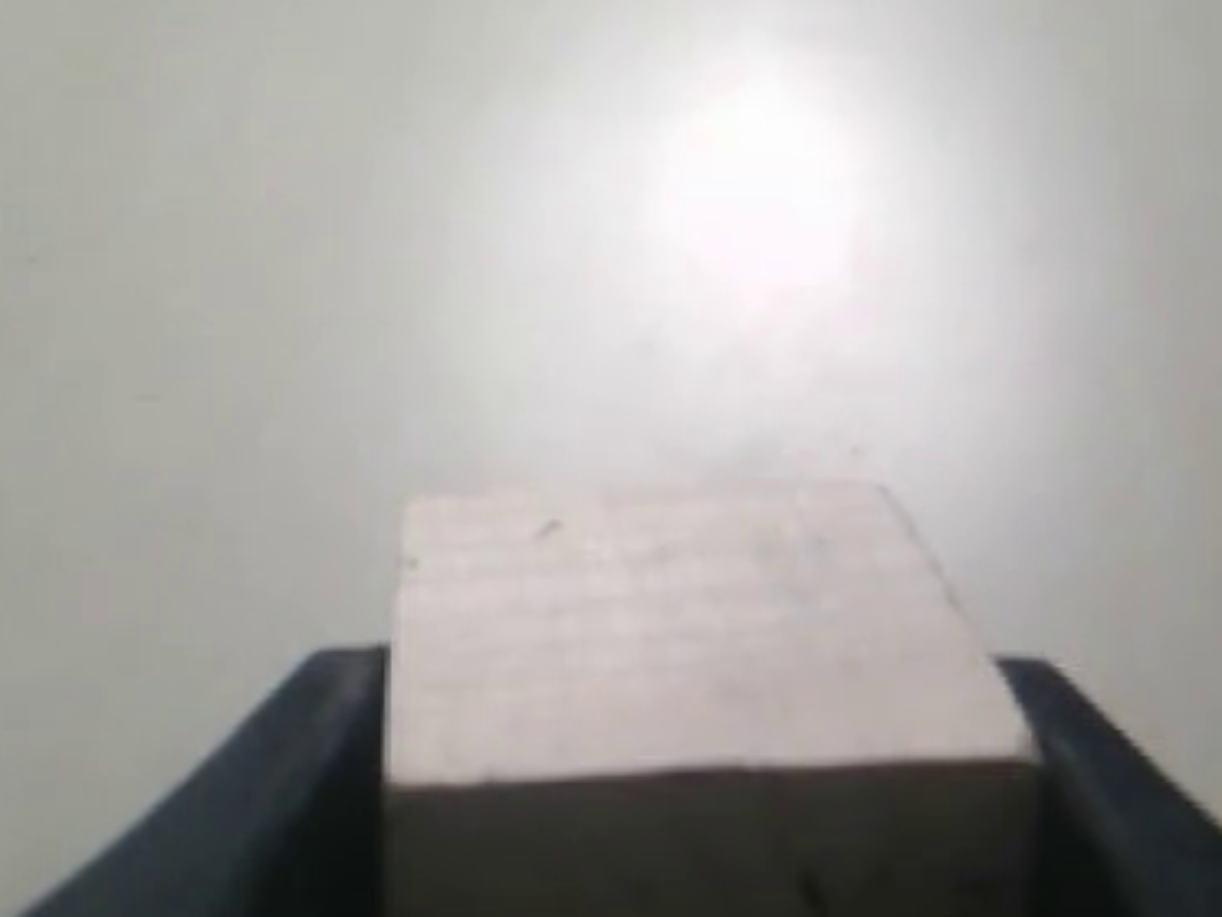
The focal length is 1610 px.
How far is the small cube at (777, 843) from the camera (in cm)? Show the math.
True size ≈ 3.9 cm
Endpoints: (385, 843), (1029, 843)
Size in pixels = 1029 - 385 = 644 px
Distance = focal length · true size / size in pixels = 1610 · 3.9 / 644 = 9.8 cm
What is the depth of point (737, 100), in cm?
65.7
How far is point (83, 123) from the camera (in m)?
0.626
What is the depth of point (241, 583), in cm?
43.5
